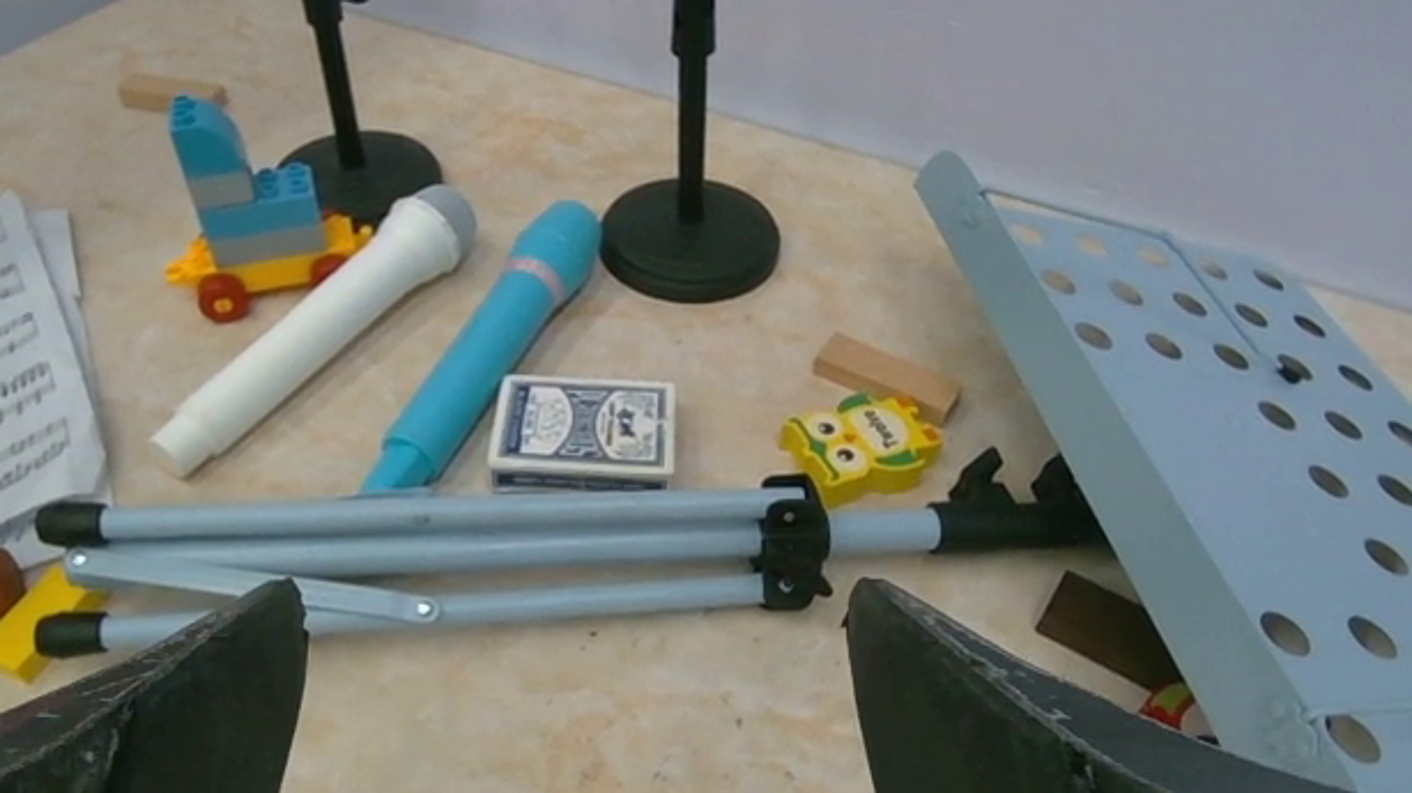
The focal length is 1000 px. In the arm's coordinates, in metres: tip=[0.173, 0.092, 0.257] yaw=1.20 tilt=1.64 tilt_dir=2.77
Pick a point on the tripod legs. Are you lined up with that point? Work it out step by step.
Tripod legs: pixel (433, 522)
Going straight down, the gripper lands: below the picture
Gap right in the picture ≈ -0.063 m
Gap up in the picture ≈ 0.184 m
Picture right, in the arm's axes = (cos(yaw), sin(yaw)) = (cos(1.20), sin(1.20)) = (0.362, 0.932)
Picture up, in the arm's axes = (-sin(yaw), cos(yaw)) = (-0.932, 0.362)
Move = gap right × picture right + gap up × picture up = -0.063 × (0.362, 0.932) + 0.184 × (-0.932, 0.362) = (-0.194, 0.008) m
Target = tip + move = (0.173, 0.092) + (-0.194, 0.008) = (-0.021, 0.100) m
Length of the move = √((-0.194)² + 0.008²) = 0.194 m
Lined up (within 0.02 m)? 0.194 ≥ 0.02, so no
